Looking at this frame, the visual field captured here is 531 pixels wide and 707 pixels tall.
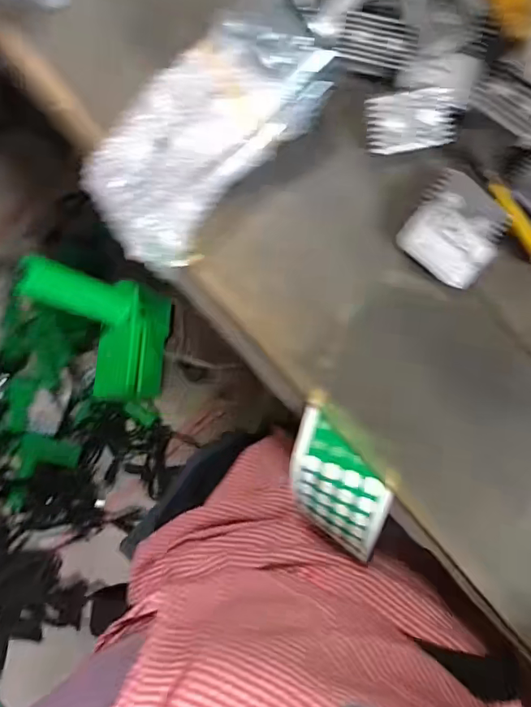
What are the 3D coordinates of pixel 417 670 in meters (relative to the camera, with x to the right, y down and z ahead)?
(0.093, 0.193, 0.295)

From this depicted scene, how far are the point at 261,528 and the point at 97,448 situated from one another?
28.91 inches

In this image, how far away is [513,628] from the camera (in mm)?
273

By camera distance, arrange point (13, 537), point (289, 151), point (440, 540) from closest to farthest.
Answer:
point (440, 540) → point (289, 151) → point (13, 537)

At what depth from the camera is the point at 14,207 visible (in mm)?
1148

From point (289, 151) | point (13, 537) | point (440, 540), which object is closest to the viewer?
point (440, 540)

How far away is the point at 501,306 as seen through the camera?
0.296 m

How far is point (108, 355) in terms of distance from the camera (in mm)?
472

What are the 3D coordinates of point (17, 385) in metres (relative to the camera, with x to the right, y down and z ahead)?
(-0.514, 0.065, 1.010)

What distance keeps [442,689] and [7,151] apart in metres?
1.254

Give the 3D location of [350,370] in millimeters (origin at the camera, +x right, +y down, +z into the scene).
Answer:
(53, 11, 301)

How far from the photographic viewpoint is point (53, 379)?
0.976 m

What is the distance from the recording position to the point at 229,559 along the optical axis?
36.8cm

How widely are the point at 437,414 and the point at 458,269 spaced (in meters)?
0.088

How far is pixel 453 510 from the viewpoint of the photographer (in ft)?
0.934

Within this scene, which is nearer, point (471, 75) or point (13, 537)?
point (471, 75)

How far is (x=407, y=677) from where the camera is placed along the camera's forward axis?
283mm

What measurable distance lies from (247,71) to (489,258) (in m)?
0.178

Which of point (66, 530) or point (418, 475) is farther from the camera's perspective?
point (66, 530)

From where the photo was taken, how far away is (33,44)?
1.123ft

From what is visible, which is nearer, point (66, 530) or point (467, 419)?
point (467, 419)

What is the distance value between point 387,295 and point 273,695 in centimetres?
21.9

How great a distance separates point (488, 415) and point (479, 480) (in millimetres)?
39
